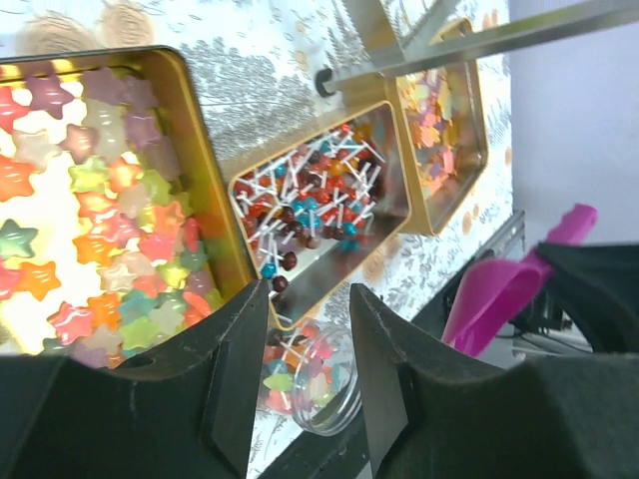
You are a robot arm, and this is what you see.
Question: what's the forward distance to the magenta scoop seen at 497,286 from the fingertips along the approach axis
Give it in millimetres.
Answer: 91

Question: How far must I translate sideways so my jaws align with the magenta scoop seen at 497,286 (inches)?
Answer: right by 5.9

